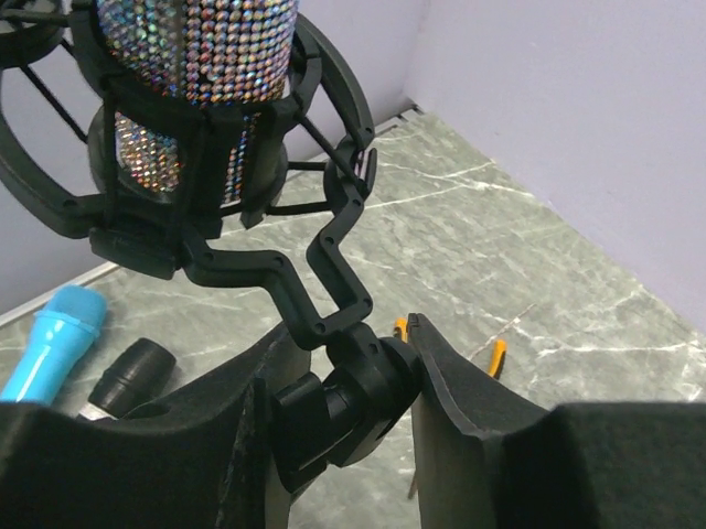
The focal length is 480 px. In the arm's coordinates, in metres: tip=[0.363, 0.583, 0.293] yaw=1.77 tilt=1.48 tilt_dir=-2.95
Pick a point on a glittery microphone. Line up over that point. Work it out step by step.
Glittery microphone: at (205, 49)
Going straight down, the gripper lands at: (334, 488)
Gap right in the image ≈ -0.034 m
Gap up in the image ≈ 0.016 m
Image right, in the arm's axes = (cos(yaw), sin(yaw)) = (cos(1.77), sin(1.77)) = (-0.198, 0.980)
Image up, in the arm's axes = (-sin(yaw), cos(yaw)) = (-0.980, -0.198)
Move = gap right · image right + gap up · image up = -0.034 · (-0.198, 0.980) + 0.016 · (-0.980, -0.198) = (-0.009, -0.036) m
Target = tip + move = (0.363, 0.583) + (-0.009, -0.036) = (0.354, 0.547) m
Length of the move = √((-0.009)² + (-0.036)²) = 0.037 m
Lined up before moving (within 0.02 m)? 0.037 ≥ 0.02, so no
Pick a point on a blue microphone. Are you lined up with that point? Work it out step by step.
Blue microphone: at (68, 320)
Going straight down, the gripper lands at: (334, 488)
Gap right in the image ≈ -0.221 m
Gap up in the image ≈ 0.110 m
Image right, in the arm's axes = (cos(yaw), sin(yaw)) = (cos(1.77), sin(1.77)) = (-0.198, 0.980)
Image up, in the arm's axes = (-sin(yaw), cos(yaw)) = (-0.980, -0.198)
Move = gap right · image right + gap up · image up = -0.221 · (-0.198, 0.980) + 0.110 · (-0.980, -0.198) = (-0.064, -0.238) m
Target = tip + move = (0.363, 0.583) + (-0.064, -0.238) = (0.299, 0.345) m
Length of the move = √((-0.064)² + (-0.238)²) = 0.246 m
Lined up (within 0.02 m)? 0.246 ≥ 0.02, so no
